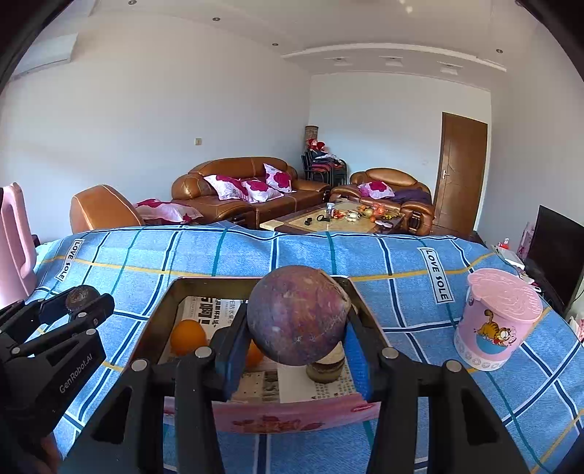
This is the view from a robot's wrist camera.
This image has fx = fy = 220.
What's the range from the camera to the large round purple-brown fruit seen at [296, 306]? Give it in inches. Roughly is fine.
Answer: Estimated at 4 inches.
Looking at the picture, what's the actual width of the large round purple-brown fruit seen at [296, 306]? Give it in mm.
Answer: Close to 46 millimetres.
